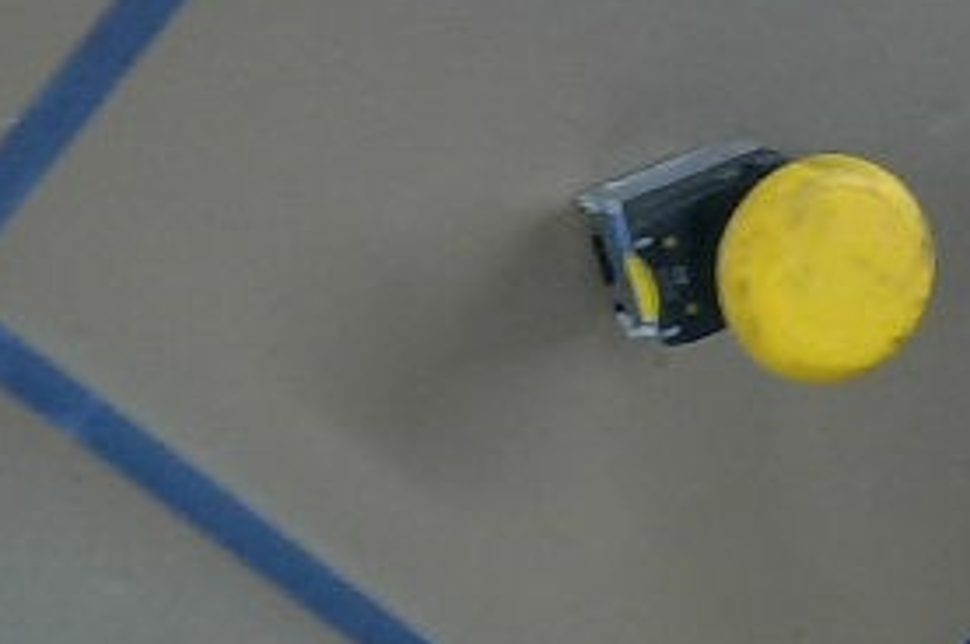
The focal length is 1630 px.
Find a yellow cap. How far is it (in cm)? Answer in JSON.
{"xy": [828, 246], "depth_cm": 27.6}
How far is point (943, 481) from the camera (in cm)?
37.3
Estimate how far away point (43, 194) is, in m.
0.305
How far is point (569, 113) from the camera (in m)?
0.332
